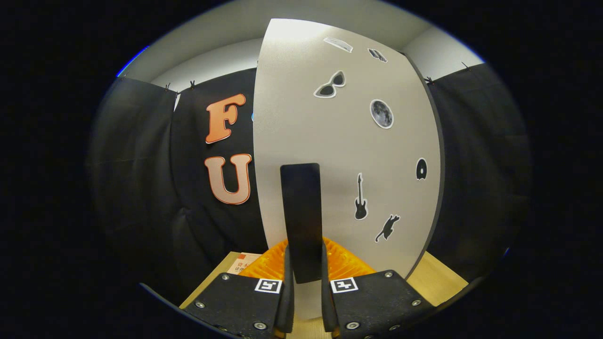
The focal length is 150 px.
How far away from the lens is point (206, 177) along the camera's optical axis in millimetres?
792

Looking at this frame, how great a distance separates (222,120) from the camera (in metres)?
0.735

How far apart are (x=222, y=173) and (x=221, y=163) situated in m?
0.070

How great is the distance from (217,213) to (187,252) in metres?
0.486

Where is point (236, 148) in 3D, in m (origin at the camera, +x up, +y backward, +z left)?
(0.166, -0.752, 0.367)

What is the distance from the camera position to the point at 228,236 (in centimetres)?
82.7

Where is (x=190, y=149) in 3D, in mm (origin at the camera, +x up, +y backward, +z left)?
(195, -768, 737)

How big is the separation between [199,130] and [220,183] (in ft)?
1.348

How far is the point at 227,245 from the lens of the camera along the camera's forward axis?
2.739 feet

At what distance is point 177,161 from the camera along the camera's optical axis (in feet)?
2.517

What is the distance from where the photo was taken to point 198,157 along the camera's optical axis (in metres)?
0.778

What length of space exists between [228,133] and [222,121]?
0.108m

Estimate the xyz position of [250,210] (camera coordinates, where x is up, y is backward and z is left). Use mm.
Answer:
(-217, -788, 301)

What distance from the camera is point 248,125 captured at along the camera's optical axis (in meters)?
0.730

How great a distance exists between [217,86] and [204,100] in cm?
13.5

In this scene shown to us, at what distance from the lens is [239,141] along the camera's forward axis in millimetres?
746

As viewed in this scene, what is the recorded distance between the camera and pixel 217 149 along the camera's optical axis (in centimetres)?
76.3

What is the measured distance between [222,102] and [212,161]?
1.356ft
